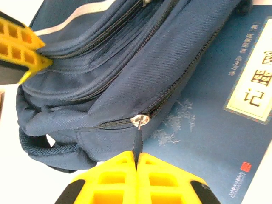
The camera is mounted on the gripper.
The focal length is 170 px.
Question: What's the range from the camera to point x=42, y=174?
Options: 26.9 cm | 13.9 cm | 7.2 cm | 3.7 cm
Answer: 26.9 cm

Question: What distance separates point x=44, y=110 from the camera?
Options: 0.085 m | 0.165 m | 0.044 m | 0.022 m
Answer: 0.165 m

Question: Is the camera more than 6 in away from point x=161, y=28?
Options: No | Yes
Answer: No

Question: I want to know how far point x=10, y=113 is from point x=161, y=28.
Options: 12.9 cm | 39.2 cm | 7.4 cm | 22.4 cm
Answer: 39.2 cm

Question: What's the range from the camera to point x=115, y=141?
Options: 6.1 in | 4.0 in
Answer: 6.1 in

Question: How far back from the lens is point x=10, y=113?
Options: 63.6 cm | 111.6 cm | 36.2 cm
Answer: 36.2 cm

